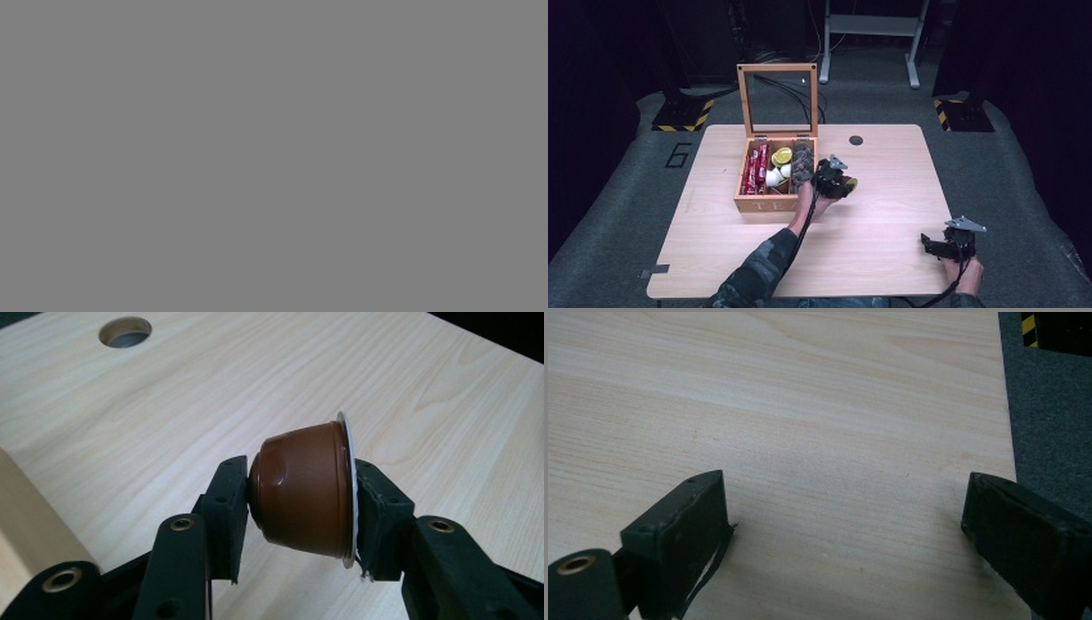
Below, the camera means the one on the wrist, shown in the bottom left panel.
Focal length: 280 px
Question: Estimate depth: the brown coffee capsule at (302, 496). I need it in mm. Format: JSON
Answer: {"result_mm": 83}

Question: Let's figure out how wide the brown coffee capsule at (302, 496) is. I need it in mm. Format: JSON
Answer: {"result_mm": 32}

